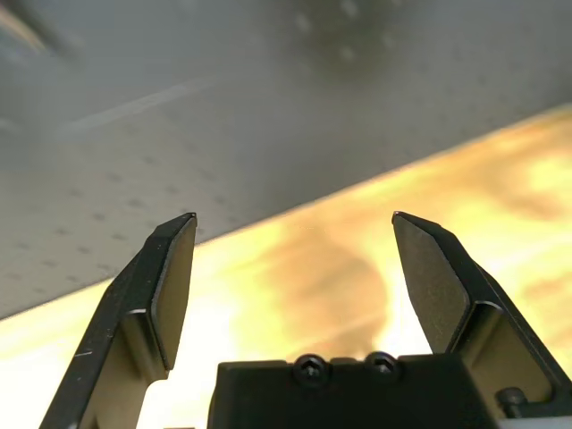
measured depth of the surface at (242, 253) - 279 millimeters.
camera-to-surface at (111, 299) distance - 78 millimeters.
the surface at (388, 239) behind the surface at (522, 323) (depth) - 191 millimeters.
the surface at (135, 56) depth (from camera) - 154 millimeters.
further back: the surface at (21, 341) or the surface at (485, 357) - The surface at (21, 341).
